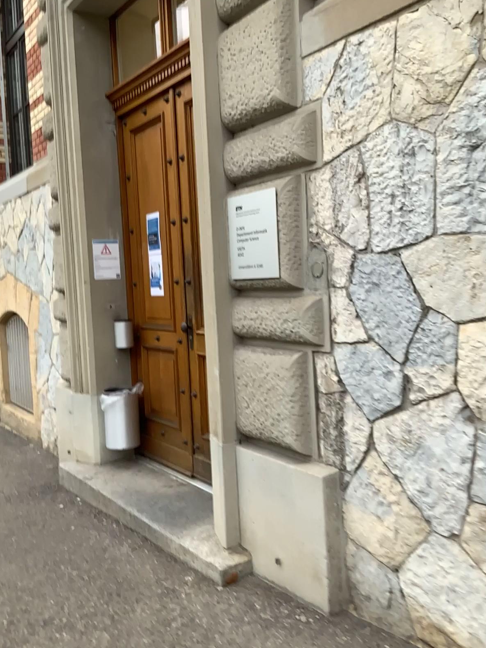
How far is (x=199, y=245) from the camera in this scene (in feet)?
10.8

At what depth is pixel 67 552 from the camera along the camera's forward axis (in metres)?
3.81

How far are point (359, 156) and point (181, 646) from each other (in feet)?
6.89

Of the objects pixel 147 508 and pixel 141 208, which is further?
pixel 141 208

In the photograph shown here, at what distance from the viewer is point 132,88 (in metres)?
4.77

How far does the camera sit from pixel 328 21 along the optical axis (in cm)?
261

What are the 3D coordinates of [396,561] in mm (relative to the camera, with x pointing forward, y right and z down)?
(2567, 596, 922)

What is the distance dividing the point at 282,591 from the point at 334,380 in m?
1.07

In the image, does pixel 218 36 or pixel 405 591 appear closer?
pixel 405 591

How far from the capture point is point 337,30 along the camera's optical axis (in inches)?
101

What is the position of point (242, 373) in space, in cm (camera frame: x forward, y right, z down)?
(324, 0, 25)

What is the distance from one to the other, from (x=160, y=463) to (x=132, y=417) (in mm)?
402

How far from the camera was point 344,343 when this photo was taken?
269 cm

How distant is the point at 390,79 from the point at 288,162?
61 cm

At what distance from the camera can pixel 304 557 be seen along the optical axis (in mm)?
2915

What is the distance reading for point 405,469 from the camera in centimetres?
249

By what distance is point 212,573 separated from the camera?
327cm

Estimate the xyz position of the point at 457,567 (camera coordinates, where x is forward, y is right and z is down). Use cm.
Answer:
(232, 75, 85)

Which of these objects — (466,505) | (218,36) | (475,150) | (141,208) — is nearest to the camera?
(475,150)

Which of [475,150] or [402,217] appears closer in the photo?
[475,150]

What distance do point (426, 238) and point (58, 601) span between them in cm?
242

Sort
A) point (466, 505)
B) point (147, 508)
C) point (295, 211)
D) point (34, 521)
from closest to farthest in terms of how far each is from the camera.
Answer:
point (466, 505), point (295, 211), point (147, 508), point (34, 521)

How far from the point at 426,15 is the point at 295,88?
0.71 meters
